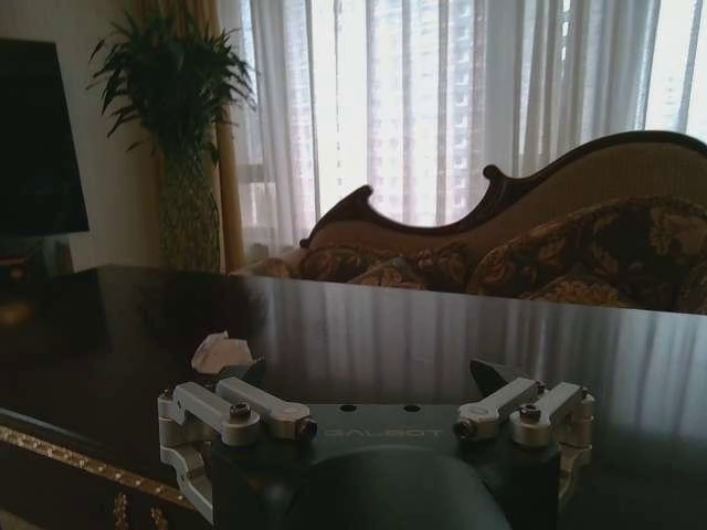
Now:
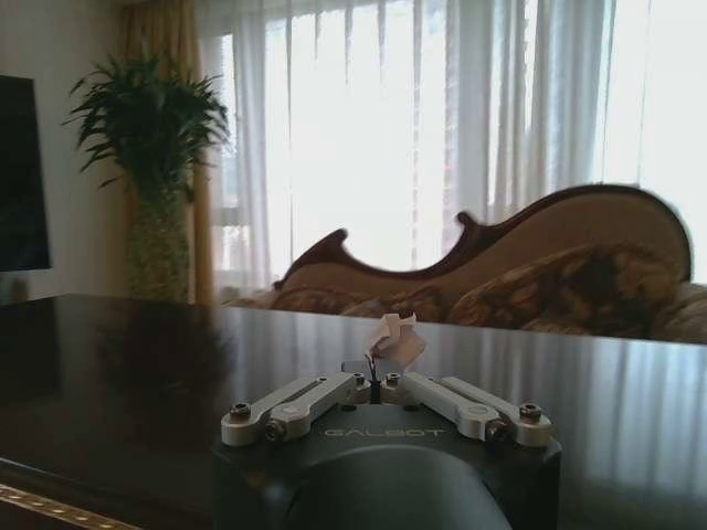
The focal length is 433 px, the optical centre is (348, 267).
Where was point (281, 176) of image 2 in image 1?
[304, 131]
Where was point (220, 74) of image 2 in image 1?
[238, 27]
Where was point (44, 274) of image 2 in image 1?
[82, 236]
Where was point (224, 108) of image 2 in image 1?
[244, 63]
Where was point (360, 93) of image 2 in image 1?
[383, 39]
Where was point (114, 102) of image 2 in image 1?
[134, 63]
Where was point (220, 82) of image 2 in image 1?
[238, 35]
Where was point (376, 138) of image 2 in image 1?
[400, 88]
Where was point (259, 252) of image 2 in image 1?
[285, 209]
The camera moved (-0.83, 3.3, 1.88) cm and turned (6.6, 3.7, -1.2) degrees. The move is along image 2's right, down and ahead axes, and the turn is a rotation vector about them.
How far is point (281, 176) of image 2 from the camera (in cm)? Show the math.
In image 1: (304, 131)
Lens distortion: small
Without the rotation = (304, 131) rotated by (-6.6, -3.7, 1.2) degrees = (279, 182)
Shift in y = 182 - 176 = 6 px, too small to triangulate
Depth ≈ 267.0 cm
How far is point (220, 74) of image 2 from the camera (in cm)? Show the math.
In image 1: (238, 27)
Lens distortion: small
Without the rotation = (238, 27) rotated by (-6.6, -3.7, 1.2) degrees = (219, 83)
Shift in y = 83 - 74 = 9 px, too small to triangulate
Depth ≈ 275.5 cm
